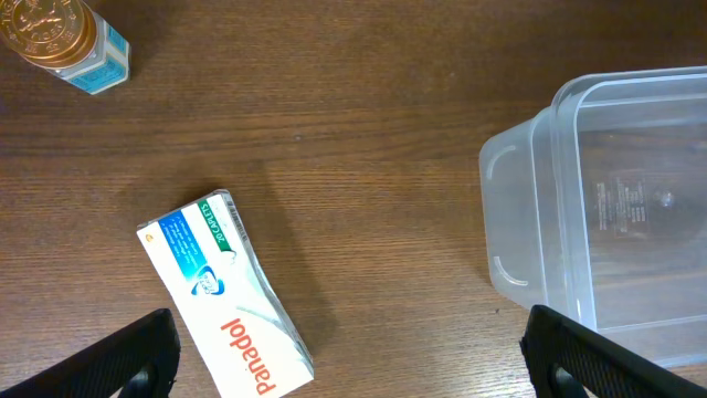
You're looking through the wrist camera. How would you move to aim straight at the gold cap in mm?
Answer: 146 mm left and 72 mm up
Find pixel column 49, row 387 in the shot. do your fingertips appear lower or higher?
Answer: higher
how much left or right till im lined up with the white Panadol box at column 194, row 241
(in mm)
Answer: 85 mm left
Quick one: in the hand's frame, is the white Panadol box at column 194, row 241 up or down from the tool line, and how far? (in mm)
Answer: 31 mm down
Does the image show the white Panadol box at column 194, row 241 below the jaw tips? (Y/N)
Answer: N
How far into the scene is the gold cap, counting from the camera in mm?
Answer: 169 mm
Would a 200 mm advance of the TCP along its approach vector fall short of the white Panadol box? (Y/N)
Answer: N
